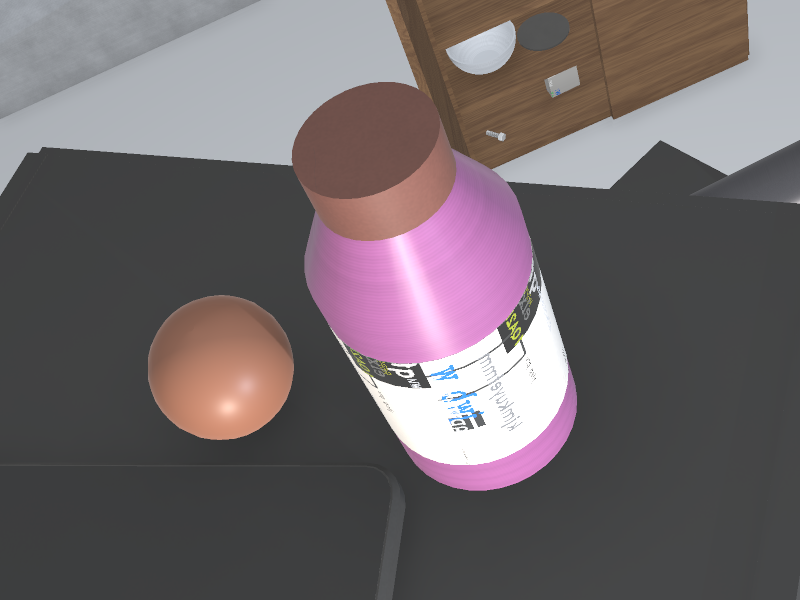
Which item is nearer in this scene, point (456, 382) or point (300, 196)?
point (456, 382)

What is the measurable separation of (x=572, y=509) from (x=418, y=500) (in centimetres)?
4.0

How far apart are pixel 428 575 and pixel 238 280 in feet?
0.39

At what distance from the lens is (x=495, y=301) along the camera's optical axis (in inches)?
8.84

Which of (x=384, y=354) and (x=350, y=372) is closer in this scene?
(x=384, y=354)

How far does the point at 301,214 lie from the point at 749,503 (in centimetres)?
16.7

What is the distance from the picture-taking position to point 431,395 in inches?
9.52

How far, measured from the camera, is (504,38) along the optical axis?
2125 millimetres

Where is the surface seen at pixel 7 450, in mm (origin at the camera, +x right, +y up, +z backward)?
(-120, -46, -333)

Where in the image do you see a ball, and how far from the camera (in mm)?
[220,367], 282 mm

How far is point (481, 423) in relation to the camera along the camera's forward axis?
0.830 ft

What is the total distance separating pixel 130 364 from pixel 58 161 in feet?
0.35

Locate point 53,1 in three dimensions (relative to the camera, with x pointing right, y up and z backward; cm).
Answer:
(-82.4, 71.0, -260.0)

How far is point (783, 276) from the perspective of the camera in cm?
29.1

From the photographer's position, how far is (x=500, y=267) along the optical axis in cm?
22.3

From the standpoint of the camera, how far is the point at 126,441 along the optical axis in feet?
1.06

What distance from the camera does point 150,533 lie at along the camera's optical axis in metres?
0.29

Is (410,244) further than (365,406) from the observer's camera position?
No
